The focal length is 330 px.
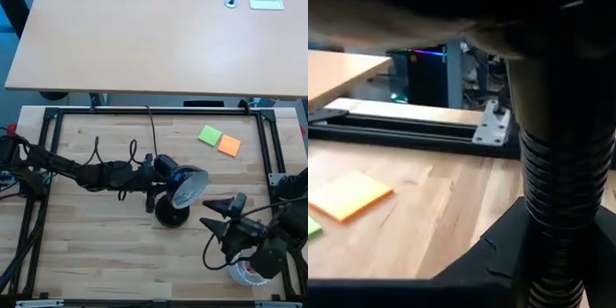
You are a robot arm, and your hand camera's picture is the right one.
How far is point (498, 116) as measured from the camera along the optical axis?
1.960ft

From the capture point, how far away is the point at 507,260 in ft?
0.208

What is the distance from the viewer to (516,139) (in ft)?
1.702

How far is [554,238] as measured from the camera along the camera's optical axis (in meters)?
0.080

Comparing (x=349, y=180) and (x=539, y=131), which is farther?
(x=349, y=180)

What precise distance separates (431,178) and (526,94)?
419 millimetres

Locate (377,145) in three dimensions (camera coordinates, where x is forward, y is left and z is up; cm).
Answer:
(55.7, 13.1, 1.4)

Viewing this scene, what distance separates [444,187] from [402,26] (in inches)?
16.26

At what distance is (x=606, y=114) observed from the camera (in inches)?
2.35

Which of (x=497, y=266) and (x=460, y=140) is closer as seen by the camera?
(x=497, y=266)

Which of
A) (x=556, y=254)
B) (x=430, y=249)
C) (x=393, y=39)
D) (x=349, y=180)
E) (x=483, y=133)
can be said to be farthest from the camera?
(x=483, y=133)

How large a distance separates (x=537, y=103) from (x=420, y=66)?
2.233 m

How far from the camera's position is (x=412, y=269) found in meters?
0.339

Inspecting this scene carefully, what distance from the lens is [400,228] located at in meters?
0.391

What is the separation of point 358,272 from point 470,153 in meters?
0.247

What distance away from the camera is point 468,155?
527 millimetres

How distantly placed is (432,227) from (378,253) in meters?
0.062

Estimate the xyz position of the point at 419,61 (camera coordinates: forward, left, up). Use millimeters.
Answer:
(2196, 263, 593)

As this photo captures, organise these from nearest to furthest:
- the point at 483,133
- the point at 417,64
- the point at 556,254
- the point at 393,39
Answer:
the point at 393,39, the point at 556,254, the point at 483,133, the point at 417,64

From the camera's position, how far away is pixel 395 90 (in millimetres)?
2385

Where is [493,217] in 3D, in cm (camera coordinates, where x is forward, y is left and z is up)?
(40.0, -4.0, -7.7)

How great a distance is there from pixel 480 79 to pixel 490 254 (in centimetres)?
258.5

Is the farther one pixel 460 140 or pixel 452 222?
pixel 460 140
